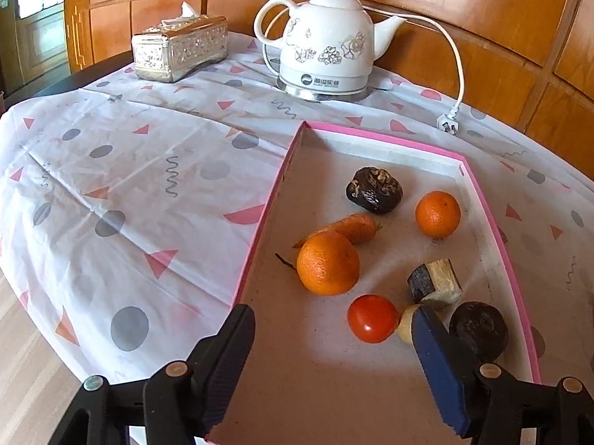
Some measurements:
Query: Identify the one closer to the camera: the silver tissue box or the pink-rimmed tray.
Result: The nearer to the camera, of the silver tissue box and the pink-rimmed tray, is the pink-rimmed tray.
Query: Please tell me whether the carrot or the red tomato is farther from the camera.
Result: Comparing the red tomato and the carrot, the more distant object is the carrot.
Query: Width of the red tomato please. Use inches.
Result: The estimated width of the red tomato is 1.1 in.
